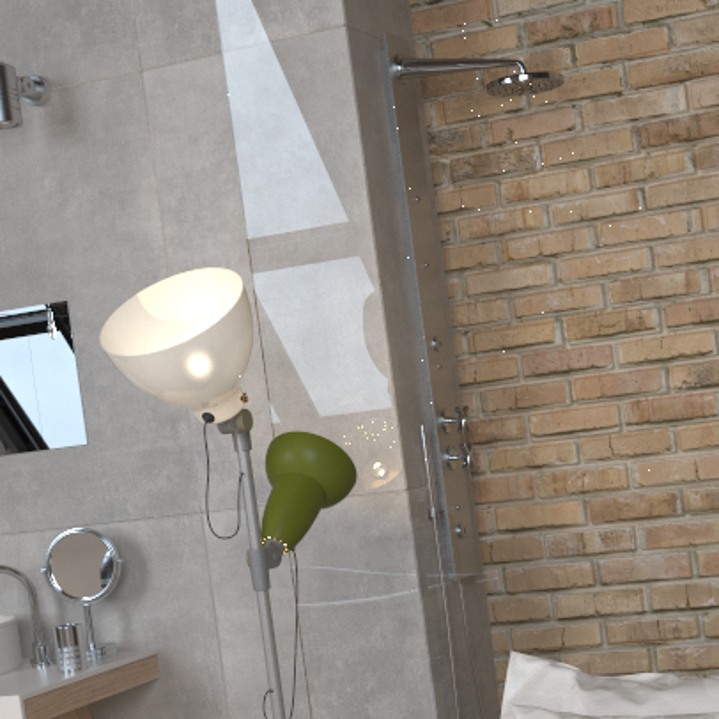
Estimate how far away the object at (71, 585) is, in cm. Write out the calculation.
Opposite edges: (49, 547), (100, 652)
Actual size ≈ 30.2 cm
Size in the image = sqrt((100 - 49)^2 + (652 - 547)^2) = 117 px
Focal length ≈ 1570 px
Distance = focal length * actual size / size in the image = 1570 * 30.2 / 117 = 405.2 cm
